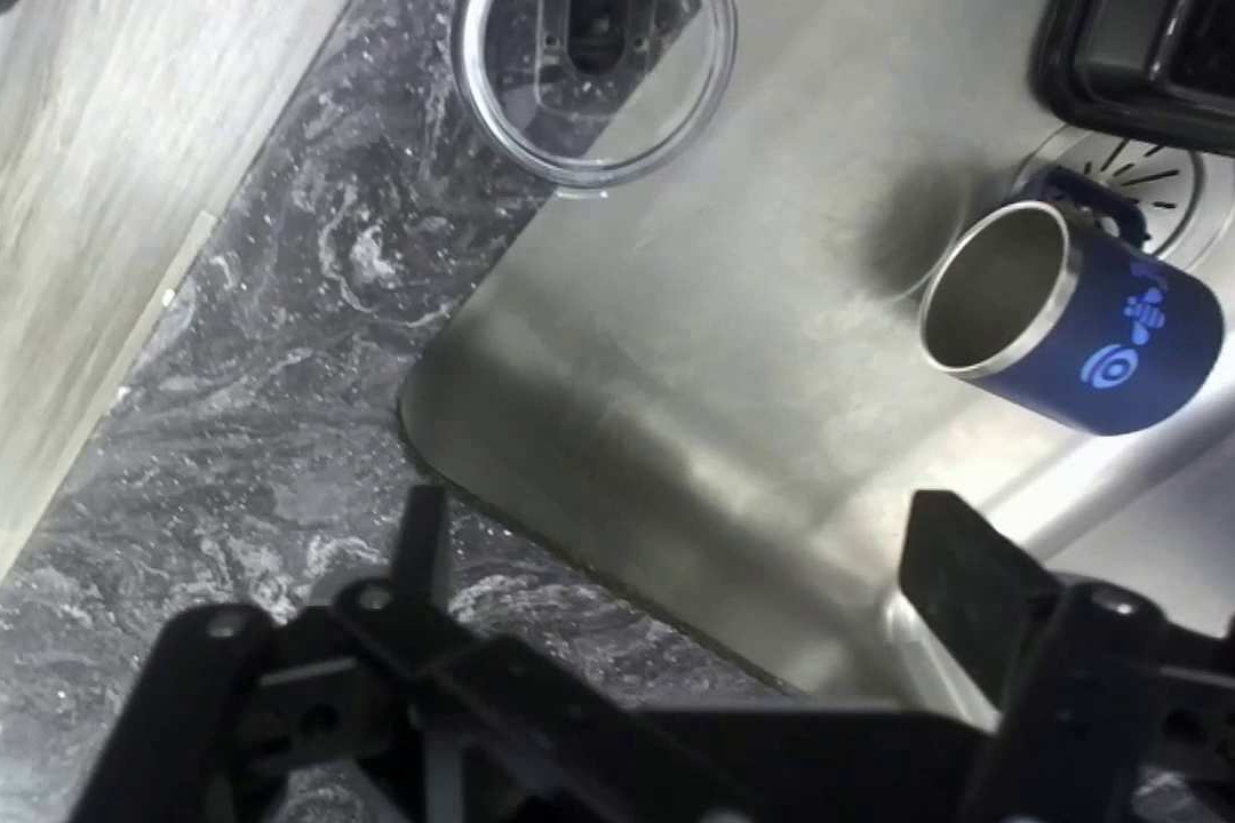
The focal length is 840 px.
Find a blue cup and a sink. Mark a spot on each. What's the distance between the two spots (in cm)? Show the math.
Blue cup: at (1109, 333), depth ≈ 38.7 cm
Sink: at (709, 377), depth ≈ 48.7 cm
Gap across the image ≈ 16.3 cm
Depth gap = 48.7 - 38.7 = 10.0 cm
Distance = sqrt(gap across the image^2 + depth gap^2) = sqrt(16.3^2 + 10.0^2) = 19.1 cm
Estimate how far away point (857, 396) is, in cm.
49.6
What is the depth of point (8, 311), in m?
1.152
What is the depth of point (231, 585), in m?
0.394
